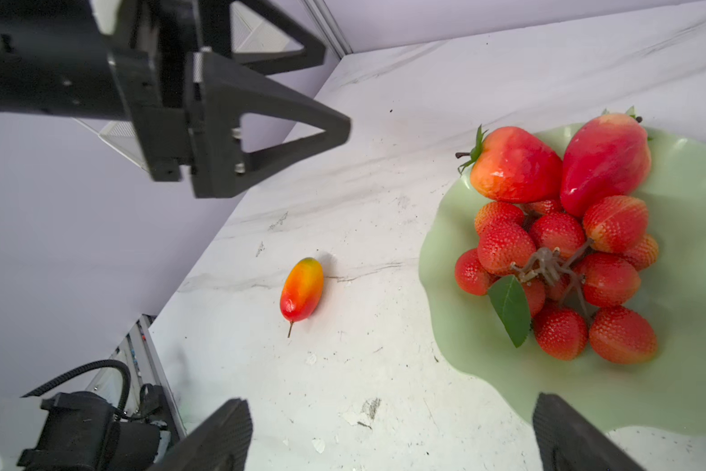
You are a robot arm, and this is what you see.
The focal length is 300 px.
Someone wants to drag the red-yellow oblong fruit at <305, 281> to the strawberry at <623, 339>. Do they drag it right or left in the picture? Right
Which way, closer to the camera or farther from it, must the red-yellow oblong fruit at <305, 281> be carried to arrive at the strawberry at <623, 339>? Closer
